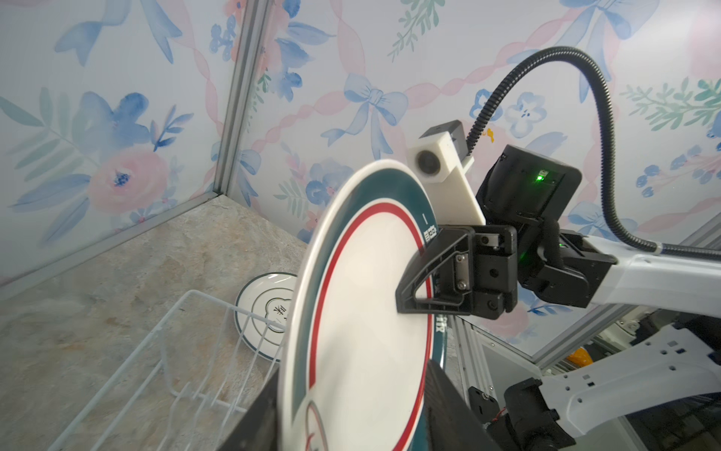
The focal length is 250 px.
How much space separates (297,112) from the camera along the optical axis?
595mm

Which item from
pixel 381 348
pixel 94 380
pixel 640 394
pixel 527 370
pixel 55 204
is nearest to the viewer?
pixel 381 348

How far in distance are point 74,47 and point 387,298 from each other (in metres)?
0.45

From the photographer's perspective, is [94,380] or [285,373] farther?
[94,380]

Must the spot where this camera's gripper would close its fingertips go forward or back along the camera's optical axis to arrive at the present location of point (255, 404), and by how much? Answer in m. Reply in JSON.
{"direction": "back", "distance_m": 0.020}

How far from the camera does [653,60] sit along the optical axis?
0.43 metres

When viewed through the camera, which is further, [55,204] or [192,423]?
[55,204]

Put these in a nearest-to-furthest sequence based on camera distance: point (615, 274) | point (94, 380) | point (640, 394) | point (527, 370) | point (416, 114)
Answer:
point (615, 274) → point (94, 380) → point (640, 394) → point (416, 114) → point (527, 370)

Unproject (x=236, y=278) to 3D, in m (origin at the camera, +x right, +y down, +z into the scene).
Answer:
(-0.227, 0.085, 0.488)

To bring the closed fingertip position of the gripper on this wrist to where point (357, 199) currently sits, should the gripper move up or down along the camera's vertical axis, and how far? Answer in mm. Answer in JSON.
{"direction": "up", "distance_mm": 63}

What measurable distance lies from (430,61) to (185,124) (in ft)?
1.65

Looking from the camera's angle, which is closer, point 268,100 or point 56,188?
point 56,188

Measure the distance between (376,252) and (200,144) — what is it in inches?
23.38

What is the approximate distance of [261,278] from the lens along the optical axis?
0.48 metres

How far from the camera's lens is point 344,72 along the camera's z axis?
54.2 cm

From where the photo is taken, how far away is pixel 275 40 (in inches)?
21.44

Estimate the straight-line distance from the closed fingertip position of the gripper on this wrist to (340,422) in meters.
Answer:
0.02

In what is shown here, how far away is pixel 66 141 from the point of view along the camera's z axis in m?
0.33

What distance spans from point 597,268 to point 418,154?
226 mm

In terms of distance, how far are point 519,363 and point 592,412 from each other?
1.225ft

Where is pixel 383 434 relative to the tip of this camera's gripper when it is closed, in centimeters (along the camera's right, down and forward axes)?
(1.6, 4.8, 3.8)

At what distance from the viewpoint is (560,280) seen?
0.26m

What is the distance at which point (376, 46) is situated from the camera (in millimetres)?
510

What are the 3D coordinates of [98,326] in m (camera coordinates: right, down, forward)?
(-0.339, 0.117, 0.334)

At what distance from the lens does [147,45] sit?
0.37m

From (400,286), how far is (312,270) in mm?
108

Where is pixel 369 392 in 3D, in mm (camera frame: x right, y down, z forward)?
(8, 76, 127)
